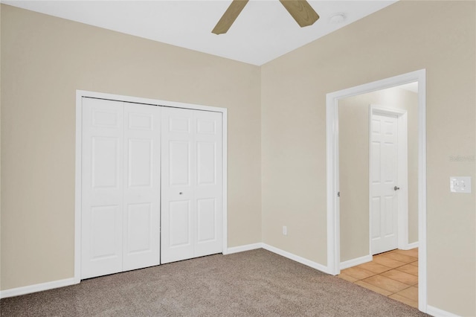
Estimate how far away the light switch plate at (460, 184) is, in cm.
227.8
